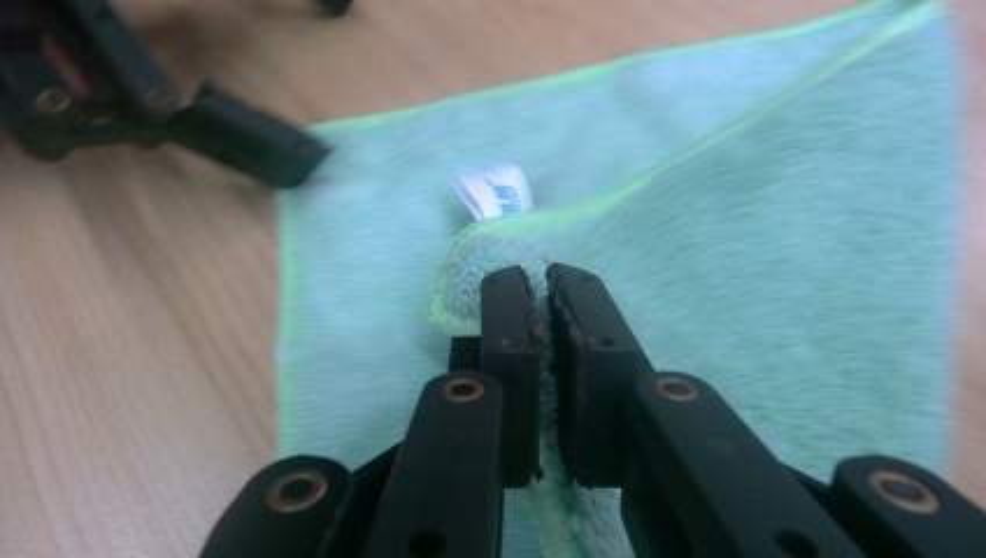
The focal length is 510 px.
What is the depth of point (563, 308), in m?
0.089
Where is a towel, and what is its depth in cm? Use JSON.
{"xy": [738, 161], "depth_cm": 16.6}
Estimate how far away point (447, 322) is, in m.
0.138
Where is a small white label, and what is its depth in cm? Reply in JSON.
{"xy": [494, 191], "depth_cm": 16.5}
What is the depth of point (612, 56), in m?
0.198
